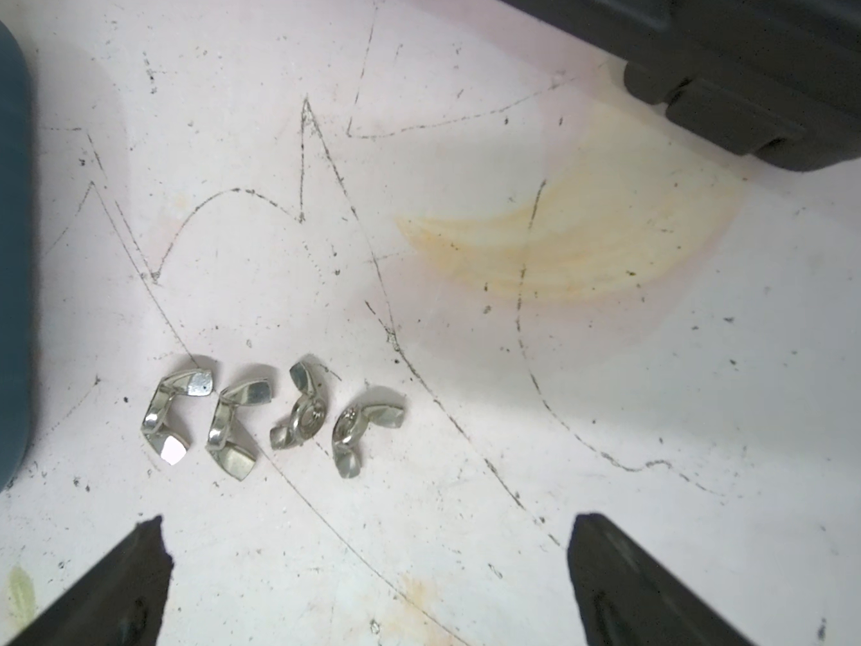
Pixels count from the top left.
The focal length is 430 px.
Question: Before grasping the black case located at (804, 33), should you move the gripper right?
Answer: yes

Question: What's the approach-axis offset to the black case from the fingertips in cm?
Answer: about 5.5 centimetres

Question: Up or down relative to the camera picture to get the arm pointing at the black case?
Answer: up

